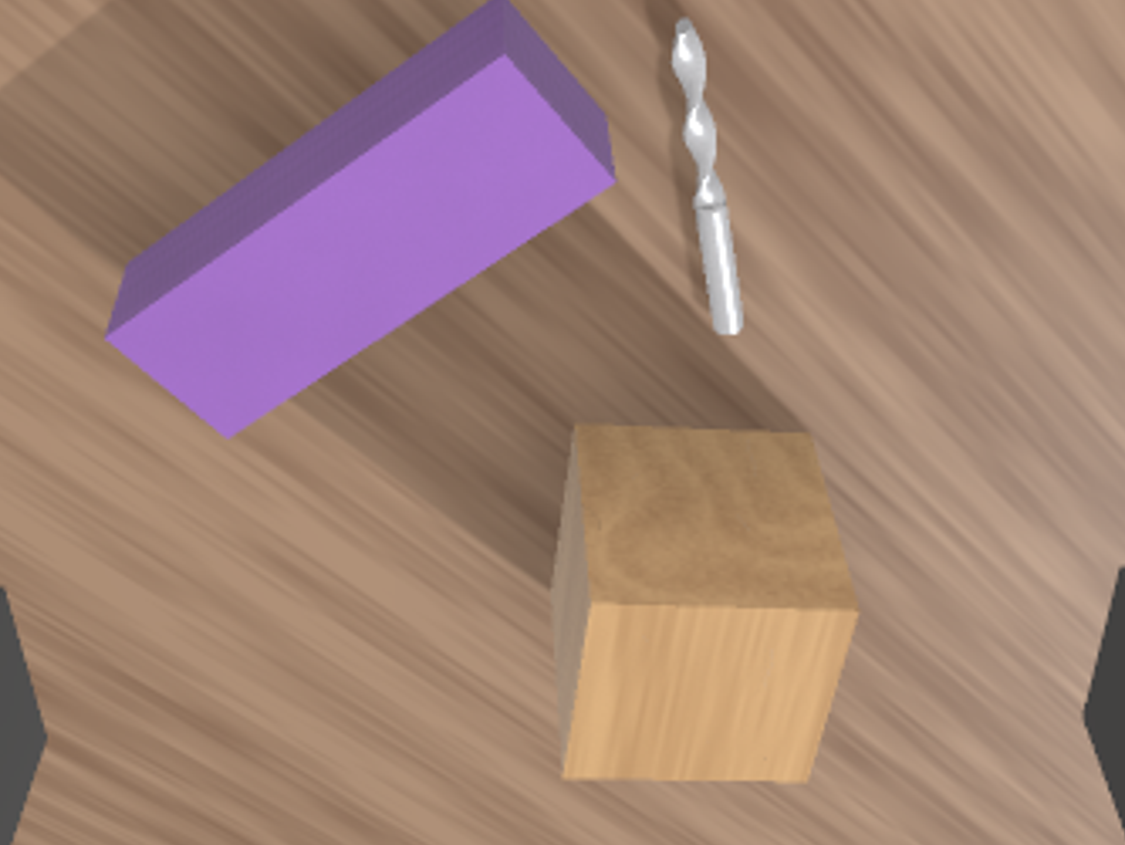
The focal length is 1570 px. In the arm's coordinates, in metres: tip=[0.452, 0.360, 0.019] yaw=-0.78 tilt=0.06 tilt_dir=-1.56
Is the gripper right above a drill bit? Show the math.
Drill bit: pixel (707, 187)
Spot straight below the gripper: (527, 92)
Offset right in the image ~ 0.032 m
Offset up in the image ~ -0.030 m
Image right, in the arm's axes = (cos(yaw), sin(yaw)) = (cos(-0.78), sin(-0.78)) = (0.711, -0.703)
Image up, in the arm's axes = (-sin(yaw), cos(yaw)) = (0.703, 0.711)
Move = offset right * image right + offset up * image up = 0.032 * (0.711, -0.703) + (-0.030) * (0.703, 0.711) = (0.002, -0.044) m
Target = tip + move = (0.452, 0.360) + (0.002, -0.044) = (0.454, 0.316) m
Distance to move = sqrt(0.002**2 + (-0.044)**2) = 0.044 m
Lined up (within 0.02 m)? 0.044 >= 0.02, so no
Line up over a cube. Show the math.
Cube: pixel (697, 606)
Spot straight below the gripper: (527, 92)
Offset right in the image ~ 0.028 m
Offset up in the image ~ -0.091 m
Image right, in the arm's axes = (cos(yaw), sin(yaw)) = (cos(-0.78), sin(-0.78)) = (0.711, -0.703)
Image up, in the arm's axes = (-sin(yaw), cos(yaw)) = (0.703, 0.711)
Move = offset right * image right + offset up * image up = 0.028 * (0.711, -0.703) + (-0.091) * (0.703, 0.711) = (-0.044, -0.084) m
Target = tip + move = (0.452, 0.360) + (-0.044, -0.084) = (0.408, 0.276) m
Distance to move = sqrt((-0.044)**2 + (-0.084)**2) = 0.095 m
Lined up already (within 0.02 m)? 0.095 >= 0.02, so no
